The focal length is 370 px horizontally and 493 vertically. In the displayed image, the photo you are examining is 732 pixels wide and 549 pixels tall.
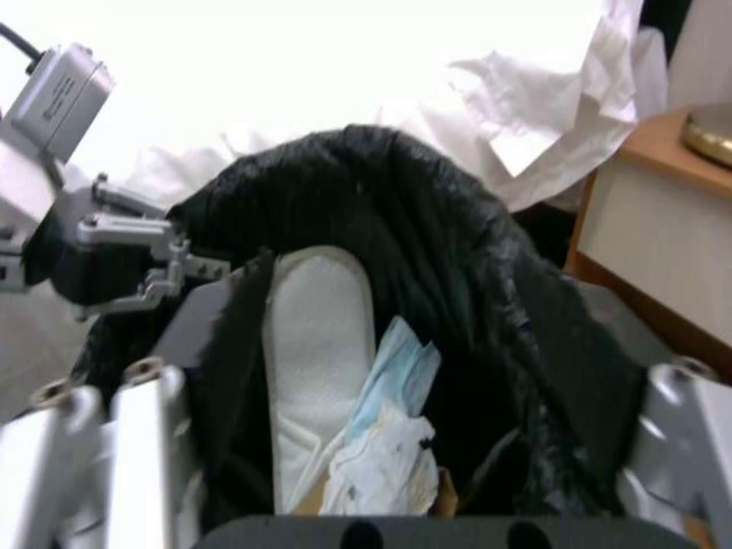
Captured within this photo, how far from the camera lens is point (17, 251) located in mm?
190

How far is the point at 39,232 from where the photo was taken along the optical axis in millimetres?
199

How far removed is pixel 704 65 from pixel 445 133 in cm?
69.3

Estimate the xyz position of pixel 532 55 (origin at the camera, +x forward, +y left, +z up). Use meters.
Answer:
(0.469, -0.208, 0.207)

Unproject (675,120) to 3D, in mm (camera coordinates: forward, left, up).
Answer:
(639, -531, 197)

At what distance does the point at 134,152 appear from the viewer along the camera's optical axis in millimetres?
347

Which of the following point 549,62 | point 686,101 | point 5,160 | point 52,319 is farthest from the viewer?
point 686,101

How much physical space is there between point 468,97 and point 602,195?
0.943 ft

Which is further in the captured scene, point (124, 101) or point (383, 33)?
point (383, 33)

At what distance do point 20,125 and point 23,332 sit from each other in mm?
233

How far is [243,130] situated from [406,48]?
242mm

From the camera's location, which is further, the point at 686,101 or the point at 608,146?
the point at 686,101

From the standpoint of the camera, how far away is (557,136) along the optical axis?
1.619ft

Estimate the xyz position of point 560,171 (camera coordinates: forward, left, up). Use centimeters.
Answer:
(56.7, -29.5, 11.6)

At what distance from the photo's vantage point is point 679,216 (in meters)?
0.522

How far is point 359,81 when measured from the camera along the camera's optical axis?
453mm

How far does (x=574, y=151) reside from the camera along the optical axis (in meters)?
0.553

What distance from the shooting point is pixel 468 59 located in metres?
0.493

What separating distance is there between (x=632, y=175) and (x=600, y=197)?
0.185 ft

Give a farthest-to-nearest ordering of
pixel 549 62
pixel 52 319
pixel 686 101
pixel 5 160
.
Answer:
pixel 686 101
pixel 549 62
pixel 52 319
pixel 5 160

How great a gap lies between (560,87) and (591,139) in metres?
0.117

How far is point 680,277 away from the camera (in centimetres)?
53.6

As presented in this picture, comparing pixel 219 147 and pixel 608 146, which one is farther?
pixel 608 146
